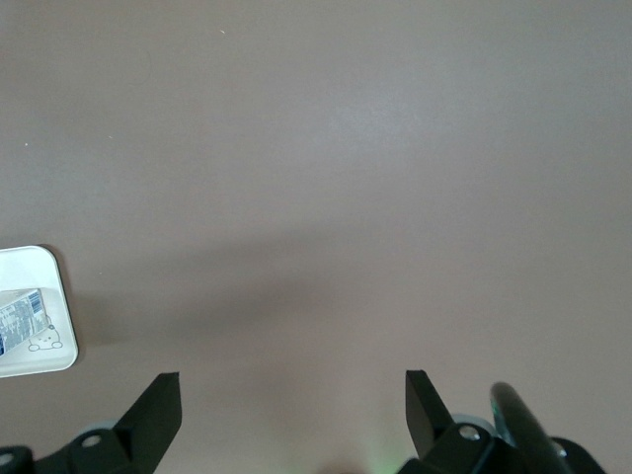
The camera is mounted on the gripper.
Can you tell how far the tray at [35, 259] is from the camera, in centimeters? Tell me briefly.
The z-distance from the camera to the tray at [35, 259] is 62.9 cm.
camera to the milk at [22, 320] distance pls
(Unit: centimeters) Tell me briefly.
In camera coordinates, the milk at [22, 320] has a depth of 59.4 cm.
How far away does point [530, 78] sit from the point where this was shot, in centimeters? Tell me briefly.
From where the picture was taken, point [530, 78] is about 57.8 cm away.
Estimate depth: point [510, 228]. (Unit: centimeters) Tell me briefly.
The camera sees point [510, 228] at a depth of 61.8 cm.
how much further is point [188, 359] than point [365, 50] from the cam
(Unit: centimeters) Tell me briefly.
The camera's distance to point [188, 359] is greater than its distance to point [365, 50] by 8.9 cm.
